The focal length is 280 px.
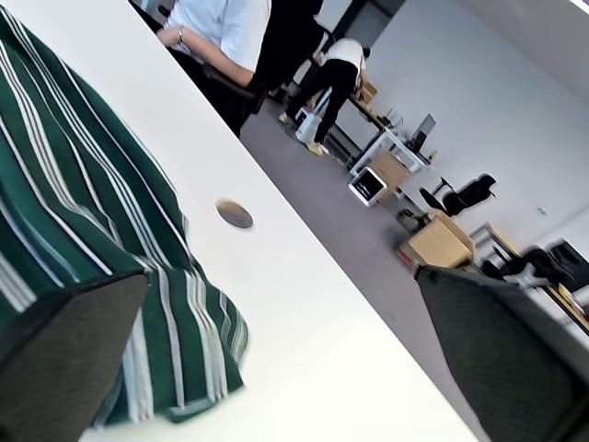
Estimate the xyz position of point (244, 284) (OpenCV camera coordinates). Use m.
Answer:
(-0.047, 0.043, 0.275)

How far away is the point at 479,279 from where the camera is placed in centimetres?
7.2

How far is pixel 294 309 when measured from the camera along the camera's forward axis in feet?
0.97

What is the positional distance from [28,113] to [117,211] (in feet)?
0.36

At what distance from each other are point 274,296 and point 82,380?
22.9cm

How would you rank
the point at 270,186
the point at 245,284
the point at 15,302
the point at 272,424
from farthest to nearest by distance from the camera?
the point at 270,186 → the point at 245,284 → the point at 272,424 → the point at 15,302

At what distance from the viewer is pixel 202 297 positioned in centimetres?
22.6

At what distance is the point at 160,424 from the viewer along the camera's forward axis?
0.16m

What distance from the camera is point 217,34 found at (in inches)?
37.79

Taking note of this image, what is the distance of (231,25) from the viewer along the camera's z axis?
0.93 meters

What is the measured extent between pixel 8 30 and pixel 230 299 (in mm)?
377

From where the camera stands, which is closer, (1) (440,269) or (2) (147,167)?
(1) (440,269)

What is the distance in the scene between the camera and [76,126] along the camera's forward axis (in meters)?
0.27

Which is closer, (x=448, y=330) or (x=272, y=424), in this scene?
(x=448, y=330)

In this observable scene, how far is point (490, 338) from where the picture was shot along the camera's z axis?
64mm

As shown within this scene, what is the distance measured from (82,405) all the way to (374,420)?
268mm

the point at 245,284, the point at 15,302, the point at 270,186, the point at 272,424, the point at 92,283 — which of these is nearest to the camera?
the point at 92,283

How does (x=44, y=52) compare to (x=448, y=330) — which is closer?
(x=448, y=330)

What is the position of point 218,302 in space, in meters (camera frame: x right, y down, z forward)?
(-0.063, 0.052, 0.237)

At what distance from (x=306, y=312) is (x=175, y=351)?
0.497 feet

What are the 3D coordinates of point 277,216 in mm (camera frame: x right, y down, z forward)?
(-21, -33, 390)

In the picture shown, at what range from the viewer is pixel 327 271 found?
374 mm
